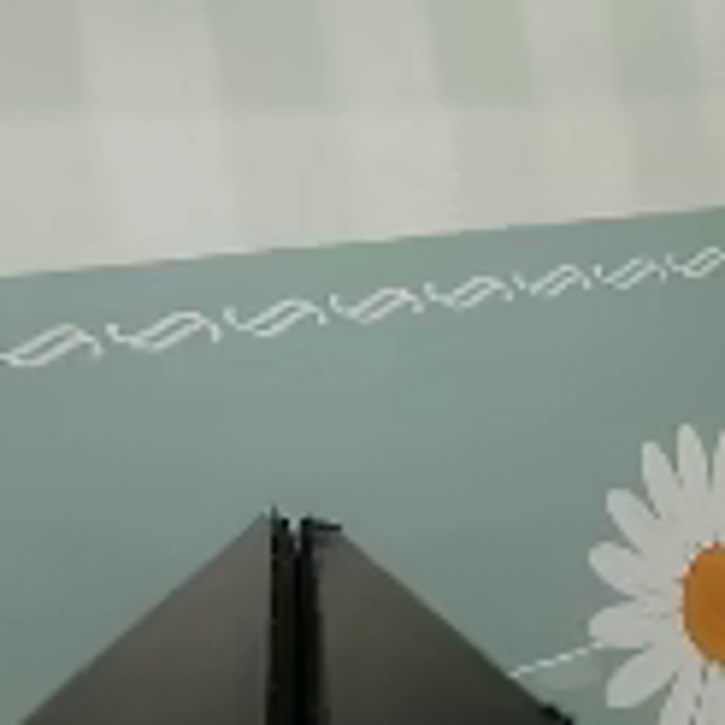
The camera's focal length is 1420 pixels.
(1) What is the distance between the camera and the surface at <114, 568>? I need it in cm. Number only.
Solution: 35.1
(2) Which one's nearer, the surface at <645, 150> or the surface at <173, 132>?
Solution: surface at <173, 132>
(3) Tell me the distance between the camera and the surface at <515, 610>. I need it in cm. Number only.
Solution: 42.0
